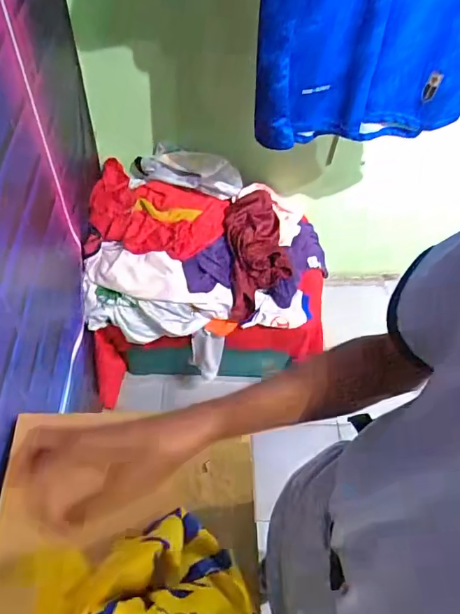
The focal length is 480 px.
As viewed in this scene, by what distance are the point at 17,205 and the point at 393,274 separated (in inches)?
60.05

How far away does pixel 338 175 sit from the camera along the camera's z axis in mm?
1568

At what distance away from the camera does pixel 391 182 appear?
171.9cm

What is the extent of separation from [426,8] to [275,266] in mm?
688

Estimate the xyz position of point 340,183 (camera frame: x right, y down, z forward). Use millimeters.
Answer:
(373, -417, 1610)

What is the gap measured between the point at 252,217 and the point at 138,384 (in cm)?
71.7

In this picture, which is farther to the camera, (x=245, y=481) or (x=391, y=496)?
(x=245, y=481)

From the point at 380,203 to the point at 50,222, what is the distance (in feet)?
3.912

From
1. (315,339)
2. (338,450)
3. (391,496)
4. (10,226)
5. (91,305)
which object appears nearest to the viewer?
(391,496)

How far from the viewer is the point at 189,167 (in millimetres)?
1314

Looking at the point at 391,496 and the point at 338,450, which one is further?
the point at 338,450

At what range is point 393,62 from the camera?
0.938m

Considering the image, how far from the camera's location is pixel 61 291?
4.151ft

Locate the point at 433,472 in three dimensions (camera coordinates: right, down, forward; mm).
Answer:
(143, 116, 334)

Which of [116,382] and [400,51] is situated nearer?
[400,51]

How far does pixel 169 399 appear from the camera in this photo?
1.681 metres

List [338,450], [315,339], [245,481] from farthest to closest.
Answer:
[315,339] > [245,481] > [338,450]

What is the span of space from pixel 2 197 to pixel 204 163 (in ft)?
1.814

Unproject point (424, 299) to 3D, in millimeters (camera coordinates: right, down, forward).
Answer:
(163, -6, 399)

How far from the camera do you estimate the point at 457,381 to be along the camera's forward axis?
1.134 feet

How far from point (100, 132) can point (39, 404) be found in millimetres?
819

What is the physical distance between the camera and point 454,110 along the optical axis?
40.79 inches

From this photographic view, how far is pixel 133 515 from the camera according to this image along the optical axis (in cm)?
70.2
